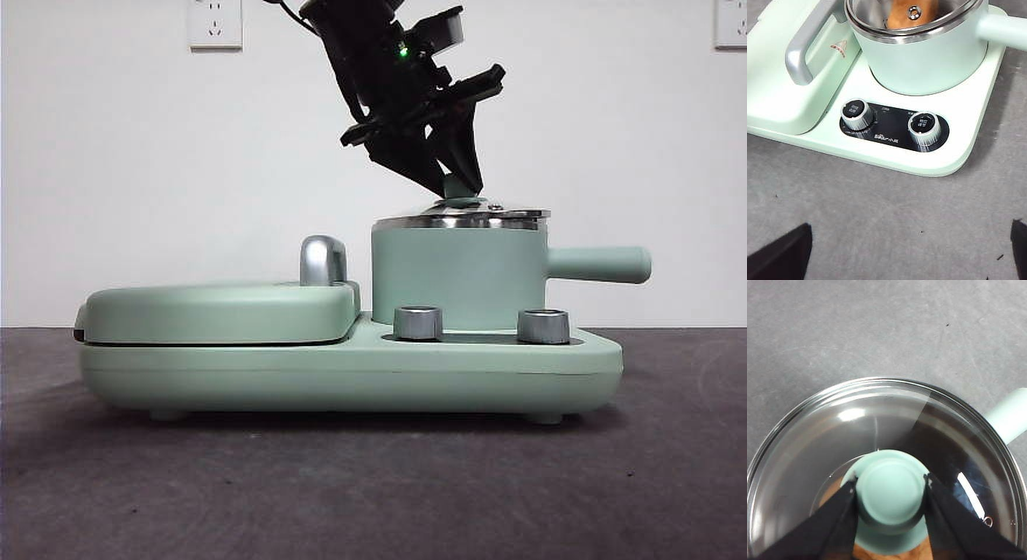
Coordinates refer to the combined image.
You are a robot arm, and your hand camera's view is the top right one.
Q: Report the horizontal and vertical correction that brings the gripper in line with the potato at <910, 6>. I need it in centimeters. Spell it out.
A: Left by zero centimetres, up by nine centimetres
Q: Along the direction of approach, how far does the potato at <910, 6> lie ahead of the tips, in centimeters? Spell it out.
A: Twenty-eight centimetres
